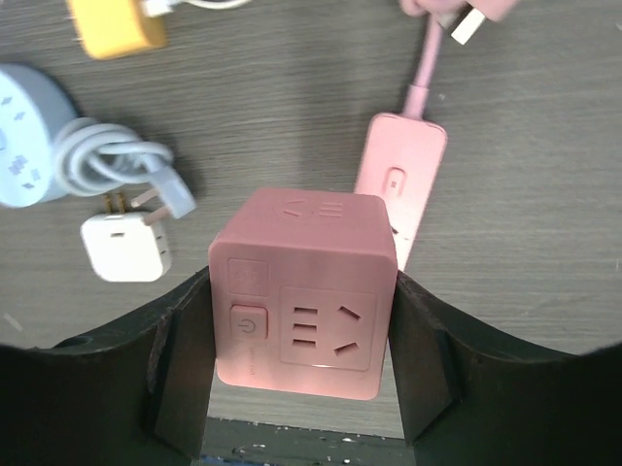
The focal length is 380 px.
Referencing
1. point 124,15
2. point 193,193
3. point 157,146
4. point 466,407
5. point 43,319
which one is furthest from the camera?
point 43,319

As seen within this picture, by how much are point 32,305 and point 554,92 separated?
0.466 meters

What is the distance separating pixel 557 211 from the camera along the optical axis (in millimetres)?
242

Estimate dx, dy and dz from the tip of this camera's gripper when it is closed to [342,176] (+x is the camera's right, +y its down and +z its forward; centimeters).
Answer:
(2.3, -5.7, 11.2)

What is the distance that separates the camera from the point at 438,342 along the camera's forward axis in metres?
0.084

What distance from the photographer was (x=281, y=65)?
0.242 metres

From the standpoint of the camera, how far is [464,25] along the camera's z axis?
20.7 centimetres

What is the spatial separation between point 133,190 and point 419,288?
9.96 inches

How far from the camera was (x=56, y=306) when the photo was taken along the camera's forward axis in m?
0.362

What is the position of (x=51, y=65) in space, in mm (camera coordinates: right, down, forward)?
(-189, -121, 272)

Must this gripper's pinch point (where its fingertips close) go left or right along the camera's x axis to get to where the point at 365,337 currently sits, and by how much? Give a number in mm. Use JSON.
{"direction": "right", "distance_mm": 20}

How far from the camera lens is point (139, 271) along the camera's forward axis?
1.001 ft

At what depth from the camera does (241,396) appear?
358 mm

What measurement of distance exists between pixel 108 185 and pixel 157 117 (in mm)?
60

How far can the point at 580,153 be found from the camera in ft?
0.746

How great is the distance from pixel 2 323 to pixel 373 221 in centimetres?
43.4

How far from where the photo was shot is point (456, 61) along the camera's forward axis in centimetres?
22.2

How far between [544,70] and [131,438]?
0.257 metres

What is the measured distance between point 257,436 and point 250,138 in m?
0.290

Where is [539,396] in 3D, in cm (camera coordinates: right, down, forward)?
(3.0, 2.2, 4.9)

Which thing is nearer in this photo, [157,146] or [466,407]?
[466,407]

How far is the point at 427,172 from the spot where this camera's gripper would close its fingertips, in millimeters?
115

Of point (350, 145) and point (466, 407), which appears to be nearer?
point (466, 407)

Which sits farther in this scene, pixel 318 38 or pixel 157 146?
pixel 157 146

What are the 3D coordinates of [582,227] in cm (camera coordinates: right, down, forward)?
(17.4, -0.3, 24.3)

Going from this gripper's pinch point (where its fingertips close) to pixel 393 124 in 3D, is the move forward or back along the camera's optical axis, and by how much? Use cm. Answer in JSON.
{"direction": "forward", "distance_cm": 6.7}

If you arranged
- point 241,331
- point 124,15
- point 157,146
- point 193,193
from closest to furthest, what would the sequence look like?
1. point 241,331
2. point 124,15
3. point 157,146
4. point 193,193
